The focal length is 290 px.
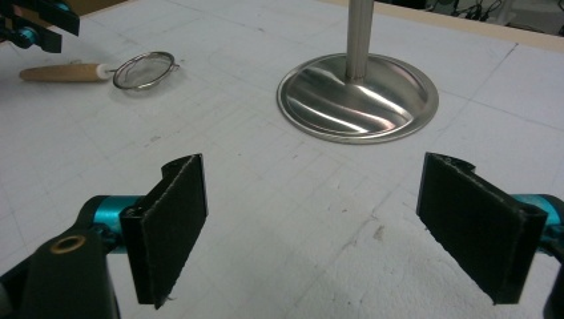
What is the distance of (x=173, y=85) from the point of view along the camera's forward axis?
0.319 m

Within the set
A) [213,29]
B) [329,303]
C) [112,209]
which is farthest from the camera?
[213,29]

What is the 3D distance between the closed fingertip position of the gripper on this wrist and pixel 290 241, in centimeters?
7.7

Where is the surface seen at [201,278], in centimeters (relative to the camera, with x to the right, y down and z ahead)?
(-4.6, 6.9, 16.6)

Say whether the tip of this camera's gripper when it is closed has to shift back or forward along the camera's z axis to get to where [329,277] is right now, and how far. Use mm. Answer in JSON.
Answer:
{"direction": "forward", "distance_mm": 47}

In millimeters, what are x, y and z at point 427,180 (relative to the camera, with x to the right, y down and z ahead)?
(48, 7, 94)

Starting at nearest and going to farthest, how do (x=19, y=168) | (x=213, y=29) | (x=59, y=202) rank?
(x=59, y=202) < (x=19, y=168) < (x=213, y=29)

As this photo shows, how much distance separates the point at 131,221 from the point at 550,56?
0.390 m

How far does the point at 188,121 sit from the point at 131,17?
0.346 metres

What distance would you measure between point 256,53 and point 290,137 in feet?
0.531

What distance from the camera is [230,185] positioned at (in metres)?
0.212

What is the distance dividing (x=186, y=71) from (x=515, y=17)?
81.78 inches

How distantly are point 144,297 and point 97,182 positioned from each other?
19.7 cm

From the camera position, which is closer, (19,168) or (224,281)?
(224,281)

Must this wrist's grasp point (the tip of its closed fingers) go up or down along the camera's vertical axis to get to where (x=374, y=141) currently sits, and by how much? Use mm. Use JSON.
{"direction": "up", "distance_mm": 20}

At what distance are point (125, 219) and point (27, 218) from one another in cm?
21.2

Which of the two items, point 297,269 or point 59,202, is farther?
point 59,202

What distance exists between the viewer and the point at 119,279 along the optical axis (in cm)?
17.0

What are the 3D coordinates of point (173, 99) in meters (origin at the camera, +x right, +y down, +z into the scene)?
(-0.113, -0.063, 0.301)

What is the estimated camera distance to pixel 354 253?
0.548 ft

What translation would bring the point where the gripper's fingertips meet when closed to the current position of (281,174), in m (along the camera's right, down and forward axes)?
(-0.009, 0.005, 0.102)

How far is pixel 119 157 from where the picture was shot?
245mm

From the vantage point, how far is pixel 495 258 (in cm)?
6.8

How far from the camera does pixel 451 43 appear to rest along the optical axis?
322 mm

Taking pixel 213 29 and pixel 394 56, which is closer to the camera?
pixel 394 56

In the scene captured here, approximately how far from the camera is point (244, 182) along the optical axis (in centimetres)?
21.2

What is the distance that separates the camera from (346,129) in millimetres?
234
